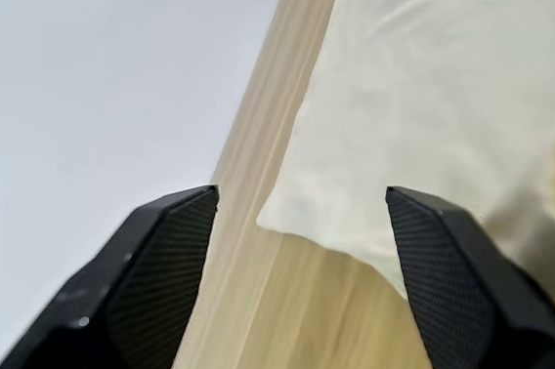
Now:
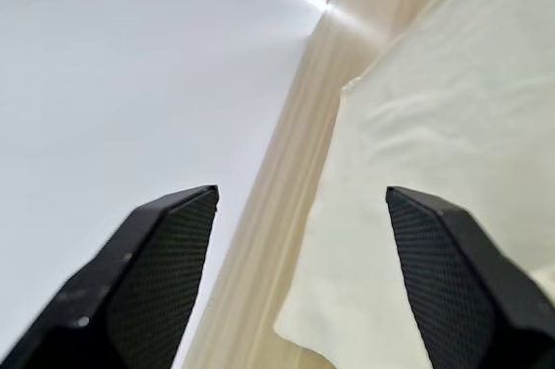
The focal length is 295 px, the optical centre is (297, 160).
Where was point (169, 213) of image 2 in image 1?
on the gripper
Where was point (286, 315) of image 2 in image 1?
[271, 207]
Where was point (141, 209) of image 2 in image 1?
on the gripper
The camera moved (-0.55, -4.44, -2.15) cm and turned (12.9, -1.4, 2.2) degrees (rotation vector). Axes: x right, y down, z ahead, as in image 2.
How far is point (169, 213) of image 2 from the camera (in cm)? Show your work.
In image 1: it moves with the camera, so can't triangulate
Depth ≈ 7.0 cm
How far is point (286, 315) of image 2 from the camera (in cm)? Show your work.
In image 1: (271, 207)
Lens distortion: small
With the camera's turn undone = (271, 207) rotated by (-12.9, 1.4, -2.2) degrees = (280, 280)
Disparity in y = 280 - 315 = -35 px
Pixels from centre = 280 - 160 = 120 px
Depth = (focal length * move down - pixels from centre * move ahead) / disparity = (295 * (-4.44) - 120 * (-2.15)) / (-35) = (-1309.8 - (-258)) / (-35) = -1051.8 / (-35) = 30.1 cm
